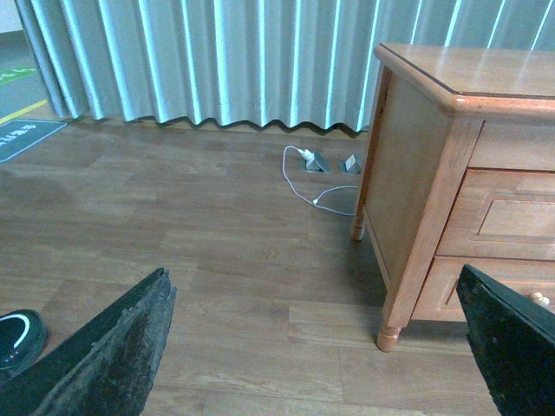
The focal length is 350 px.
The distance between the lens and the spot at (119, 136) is 5 ft.
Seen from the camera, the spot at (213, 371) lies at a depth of 2 ft.
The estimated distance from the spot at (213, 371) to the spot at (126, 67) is 5 ft.
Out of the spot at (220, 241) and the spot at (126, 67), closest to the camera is the spot at (220, 241).
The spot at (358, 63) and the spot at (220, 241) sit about 3 ft from each other.
